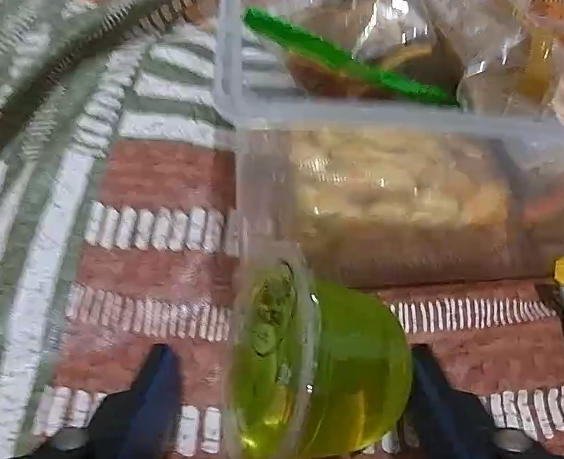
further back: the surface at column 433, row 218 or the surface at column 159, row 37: The surface at column 159, row 37
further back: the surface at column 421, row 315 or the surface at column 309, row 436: The surface at column 421, row 315
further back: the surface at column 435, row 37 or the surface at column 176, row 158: The surface at column 176, row 158
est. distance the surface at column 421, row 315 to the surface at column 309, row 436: 71mm
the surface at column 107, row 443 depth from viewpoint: 74mm
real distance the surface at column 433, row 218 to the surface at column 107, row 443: 99mm
